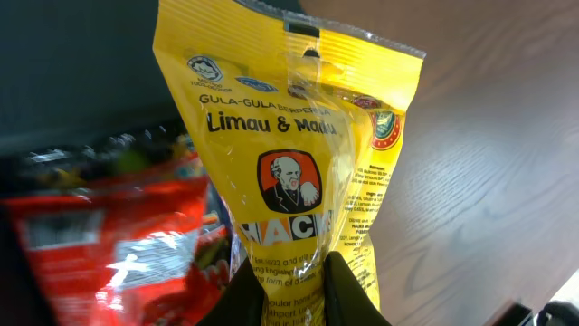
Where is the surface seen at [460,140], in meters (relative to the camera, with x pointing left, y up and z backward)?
(-0.216, 0.029, -0.376)

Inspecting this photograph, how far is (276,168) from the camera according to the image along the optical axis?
3.12 inches

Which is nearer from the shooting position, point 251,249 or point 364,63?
point 251,249

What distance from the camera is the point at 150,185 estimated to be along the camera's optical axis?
187mm

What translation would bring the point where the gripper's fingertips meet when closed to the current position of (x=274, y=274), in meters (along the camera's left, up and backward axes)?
(0.003, 0.006, 0.023)

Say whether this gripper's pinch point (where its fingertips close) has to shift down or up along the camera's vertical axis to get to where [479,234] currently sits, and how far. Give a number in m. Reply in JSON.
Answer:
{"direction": "down", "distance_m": 0.069}

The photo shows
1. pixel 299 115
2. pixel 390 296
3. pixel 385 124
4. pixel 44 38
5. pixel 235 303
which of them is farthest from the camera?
pixel 390 296

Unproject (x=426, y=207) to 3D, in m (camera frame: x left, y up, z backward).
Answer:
(-0.165, -0.055, -0.359)

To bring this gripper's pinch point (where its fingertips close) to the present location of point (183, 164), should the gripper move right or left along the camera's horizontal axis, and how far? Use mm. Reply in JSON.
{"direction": "left", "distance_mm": 73}

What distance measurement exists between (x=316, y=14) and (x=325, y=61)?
0.177 metres

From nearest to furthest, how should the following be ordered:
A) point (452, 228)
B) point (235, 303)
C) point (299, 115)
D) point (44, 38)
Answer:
point (235, 303) < point (299, 115) < point (44, 38) < point (452, 228)

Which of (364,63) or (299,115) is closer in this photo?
(299,115)

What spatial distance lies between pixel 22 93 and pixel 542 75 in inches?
24.60

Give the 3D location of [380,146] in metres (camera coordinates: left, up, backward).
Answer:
(-0.035, 0.007, -0.117)

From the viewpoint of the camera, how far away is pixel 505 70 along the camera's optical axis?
1.332 ft

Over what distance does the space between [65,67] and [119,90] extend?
0.032m

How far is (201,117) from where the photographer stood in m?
0.081

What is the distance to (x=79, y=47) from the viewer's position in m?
0.188

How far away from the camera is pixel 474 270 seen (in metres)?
0.420

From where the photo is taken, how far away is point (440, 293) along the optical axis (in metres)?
0.388

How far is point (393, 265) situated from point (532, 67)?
37.2cm

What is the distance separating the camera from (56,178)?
177 mm

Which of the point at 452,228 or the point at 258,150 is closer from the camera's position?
the point at 258,150

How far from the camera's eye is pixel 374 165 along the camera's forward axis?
115 millimetres

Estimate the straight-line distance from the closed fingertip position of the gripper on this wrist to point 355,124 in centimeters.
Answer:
5.5

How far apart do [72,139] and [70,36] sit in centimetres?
6.6
